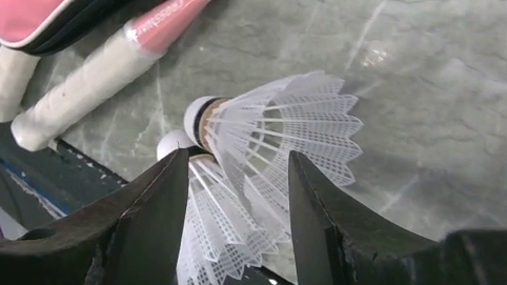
Q: In comparison with the white shuttlecock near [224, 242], is the white cylindrical tube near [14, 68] positioned left or right in the photo?
A: Left
Q: To get to the white shuttlecock, which way along the depth axis does the white cylindrical tube move, closer to the camera or farther from it?
A: Closer
Q: Toward the white shuttlecock in the image: is the white cylindrical tube moved up or down?
A: Down
